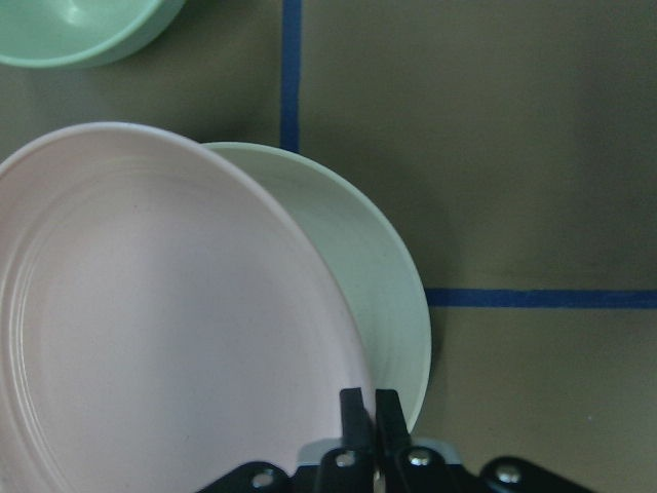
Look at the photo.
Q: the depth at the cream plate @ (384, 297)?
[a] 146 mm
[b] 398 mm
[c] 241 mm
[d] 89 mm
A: c
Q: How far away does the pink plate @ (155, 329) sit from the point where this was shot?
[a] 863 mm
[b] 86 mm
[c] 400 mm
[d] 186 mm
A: d
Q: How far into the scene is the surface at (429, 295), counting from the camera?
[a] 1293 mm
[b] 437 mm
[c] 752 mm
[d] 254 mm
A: d
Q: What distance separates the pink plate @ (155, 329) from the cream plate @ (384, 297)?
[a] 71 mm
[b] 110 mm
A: b
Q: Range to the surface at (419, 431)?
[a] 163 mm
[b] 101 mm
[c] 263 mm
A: c
